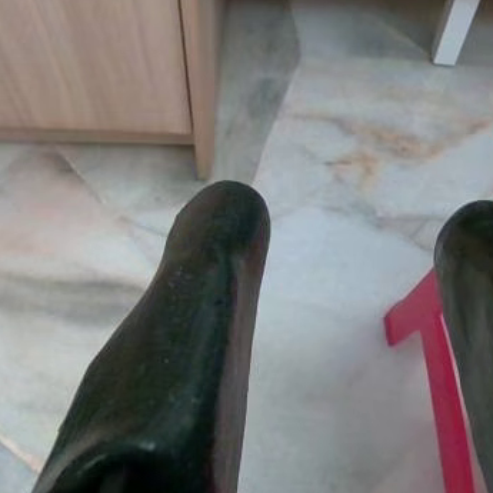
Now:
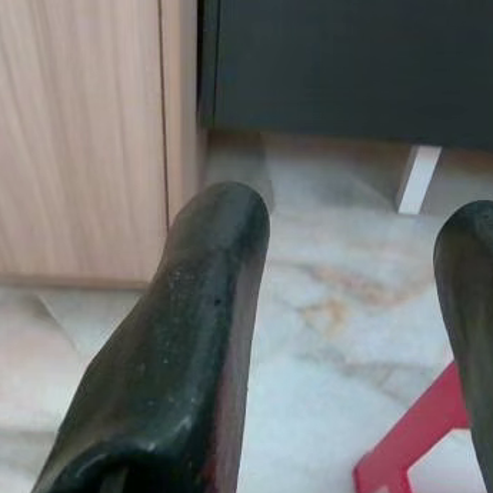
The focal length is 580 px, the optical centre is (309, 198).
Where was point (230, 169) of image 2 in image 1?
[252, 18]
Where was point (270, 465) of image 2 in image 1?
[302, 312]
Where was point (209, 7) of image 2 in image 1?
out of view
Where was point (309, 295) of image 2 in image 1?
[338, 147]
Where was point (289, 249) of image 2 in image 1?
[316, 101]
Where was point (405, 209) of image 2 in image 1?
[440, 59]
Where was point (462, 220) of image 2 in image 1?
on the gripper
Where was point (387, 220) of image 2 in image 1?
[422, 71]
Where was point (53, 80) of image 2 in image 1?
out of view
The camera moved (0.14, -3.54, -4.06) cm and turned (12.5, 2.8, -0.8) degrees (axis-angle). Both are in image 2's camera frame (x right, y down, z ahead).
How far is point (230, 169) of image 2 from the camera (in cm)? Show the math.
Match in image 1: (252, 18)
Lens distortion: small
With the camera's turn undone = (252, 18) rotated by (-12.5, -2.8, 0.8) degrees = (228, 148)
Disparity in y = 148 − 169 = -21 px
Pixels from centre = 148 − 198 = -50 px
Depth = (focal length × move down − pixels from centre × move ahead) ÷ disparity = (580 × (-3.54) − (-50) × (-4.06)) ÷ (-21) = (-2053.2 − 203) ÷ (-21) = -2256.2 ÷ (-21) = 107.4 cm
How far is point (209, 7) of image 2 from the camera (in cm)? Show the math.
Match in image 1: out of view, so can't triangulate
Depth ≈ 67.6 cm
